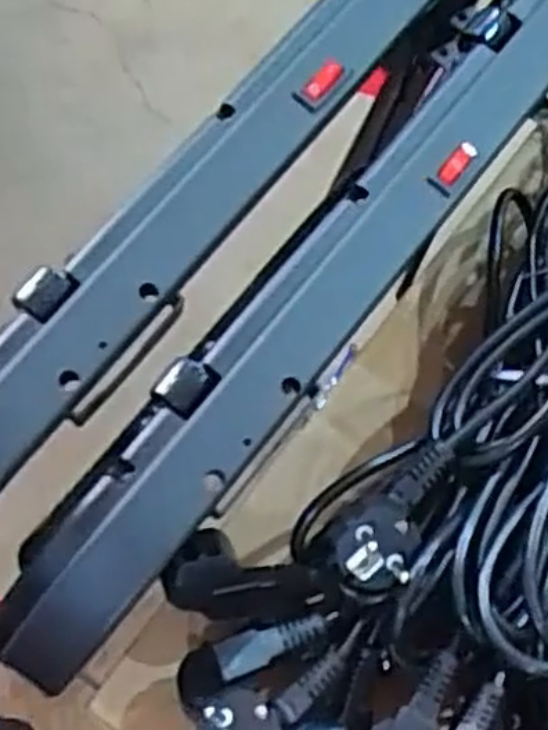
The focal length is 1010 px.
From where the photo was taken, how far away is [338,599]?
0.450 meters

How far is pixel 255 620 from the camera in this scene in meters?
0.442

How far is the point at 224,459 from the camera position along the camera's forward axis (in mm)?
406

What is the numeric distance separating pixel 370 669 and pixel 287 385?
5.37 inches

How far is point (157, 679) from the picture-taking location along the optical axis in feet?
1.555

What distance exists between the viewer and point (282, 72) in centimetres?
46.8

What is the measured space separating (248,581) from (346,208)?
0.172 meters

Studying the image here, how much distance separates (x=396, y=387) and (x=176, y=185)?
17.0 centimetres

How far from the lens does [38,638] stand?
0.399 m

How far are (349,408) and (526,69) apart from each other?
189mm

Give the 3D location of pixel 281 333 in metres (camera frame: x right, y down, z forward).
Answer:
(0.003, -0.013, 0.426)

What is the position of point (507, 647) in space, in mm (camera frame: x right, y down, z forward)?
(98, 119, 412)

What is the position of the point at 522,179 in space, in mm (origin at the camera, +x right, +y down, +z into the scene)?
(147, -109, 595)

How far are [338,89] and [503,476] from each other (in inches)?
7.60

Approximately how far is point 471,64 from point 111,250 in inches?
7.58

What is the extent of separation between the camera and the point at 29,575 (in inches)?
15.77

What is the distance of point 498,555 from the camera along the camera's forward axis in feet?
1.418

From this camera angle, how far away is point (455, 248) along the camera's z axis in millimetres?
563
